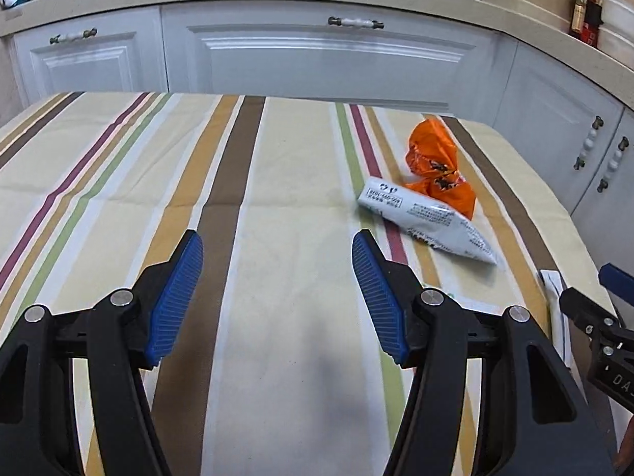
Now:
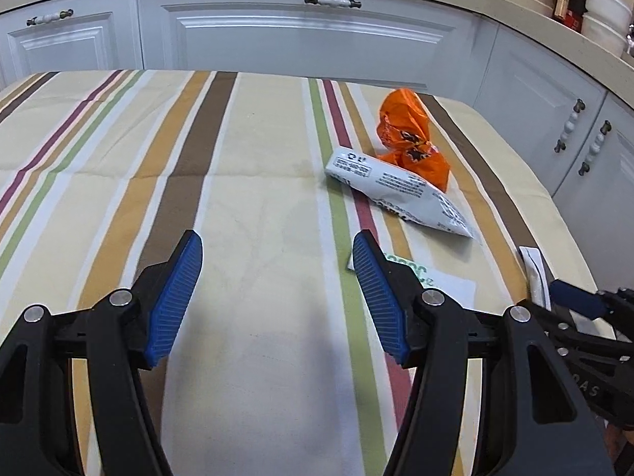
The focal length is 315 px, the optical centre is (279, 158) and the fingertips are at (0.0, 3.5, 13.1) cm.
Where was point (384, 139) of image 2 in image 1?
[413, 168]
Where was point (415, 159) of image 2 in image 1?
[443, 188]
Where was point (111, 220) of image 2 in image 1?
[146, 251]
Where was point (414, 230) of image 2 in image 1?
[442, 257]
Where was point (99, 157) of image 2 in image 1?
[131, 184]
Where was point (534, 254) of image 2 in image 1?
[554, 277]
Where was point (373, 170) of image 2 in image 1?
[404, 201]
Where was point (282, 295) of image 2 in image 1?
[314, 322]
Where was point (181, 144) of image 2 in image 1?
[214, 173]
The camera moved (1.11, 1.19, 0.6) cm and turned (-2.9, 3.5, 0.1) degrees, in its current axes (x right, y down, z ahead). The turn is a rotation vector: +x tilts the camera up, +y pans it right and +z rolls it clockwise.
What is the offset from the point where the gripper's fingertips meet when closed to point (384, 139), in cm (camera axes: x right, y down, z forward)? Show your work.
Same point in image 1: (413, 168)
Lens distortion: too large to triangulate
Depth by eye: about 26.3 cm
Right of the camera: about 9.1 cm
Down from the camera: about -1.6 cm
From the fingertips = (right, down, depth) - fingertips = (9.1, -1.6, 26.3) - (0.0, 3.5, 13.1) = (9.1, -5.1, 13.2) cm
Would closing now pinch that exact spot? no
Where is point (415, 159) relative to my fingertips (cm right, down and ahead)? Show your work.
Same point in image 1: (443, 188)
Lens distortion: too large to triangulate
Depth by eye: about 23.7 cm
Right of the camera: about 11.0 cm
Down from the camera: about 0.1 cm
From the fingertips = (right, down, depth) - fingertips = (11.0, 0.1, 23.7) - (0.0, 3.5, 13.1) = (11.0, -3.4, 10.6) cm
Would closing now pinch that exact spot? no
